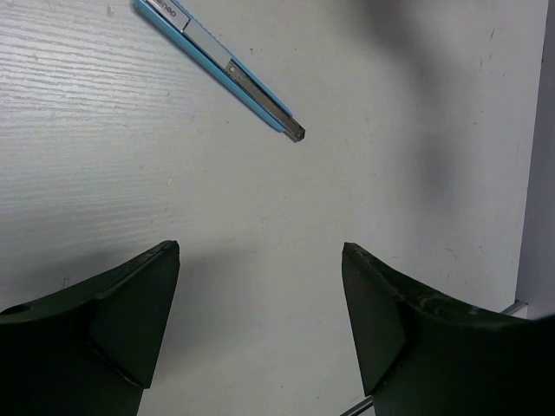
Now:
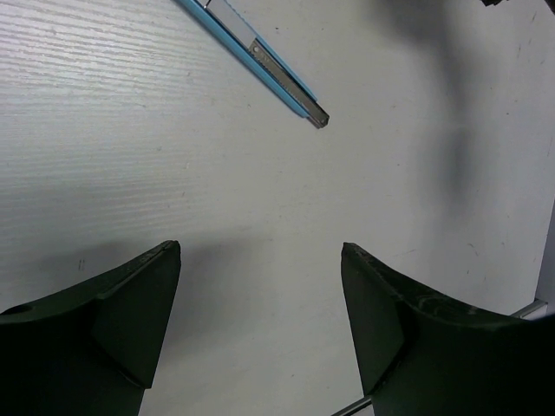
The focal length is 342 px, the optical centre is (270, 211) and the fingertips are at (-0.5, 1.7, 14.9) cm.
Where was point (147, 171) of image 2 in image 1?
[129, 188]
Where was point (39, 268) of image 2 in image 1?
[22, 287]
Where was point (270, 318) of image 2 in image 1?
[258, 329]
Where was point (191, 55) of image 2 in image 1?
[170, 76]
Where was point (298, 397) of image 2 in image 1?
[289, 408]
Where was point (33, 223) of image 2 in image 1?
[16, 242]
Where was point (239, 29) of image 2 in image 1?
[215, 50]
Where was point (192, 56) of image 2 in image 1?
[171, 77]
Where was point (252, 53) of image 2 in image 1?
[229, 73]
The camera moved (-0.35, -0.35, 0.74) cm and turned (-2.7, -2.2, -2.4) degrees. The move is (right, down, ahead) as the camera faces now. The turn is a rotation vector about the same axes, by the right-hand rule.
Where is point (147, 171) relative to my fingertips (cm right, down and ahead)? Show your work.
In image 1: (129, 188)
Lens distortion: small
Without the rotation = (129, 188) rotated by (2.7, 2.2, 2.4) degrees = (145, 167)
Shift in y = 167 - 171 = -4 px, too small to triangulate
Depth by eye ≈ 19.8 cm
Right of the camera = (x - centre x) × depth / focal length = (147 - 270) × 19.8 / 342 = -7.1 cm
Down from the camera = (y - centre y) × depth / focal length = (171 - 211) × 19.8 / 342 = -2.3 cm
Offset = (right, down, depth) - fingertips = (-7.1, -2.3, 19.8) - (-0.5, 1.7, 14.9) = (-6.6, -4.0, 4.9) cm
Is that point where the fingertips would close? no
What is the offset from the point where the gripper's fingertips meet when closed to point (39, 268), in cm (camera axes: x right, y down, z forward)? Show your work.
In image 1: (22, 287)
Lens distortion: small
Without the rotation = (22, 287) rotated by (2.7, 2.2, 2.4) degrees = (41, 259)
Shift in y = 259 - 268 = -9 px, too small to triangulate
Depth by eye ≈ 17.9 cm
Right of the camera ≈ -12.3 cm
Down from the camera ≈ 3.0 cm
Offset = (right, down, depth) - fingertips = (-12.3, 3.0, 17.9) - (-0.5, 1.7, 14.9) = (-11.8, 1.3, 3.0) cm
Is that point where the fingertips would close? no
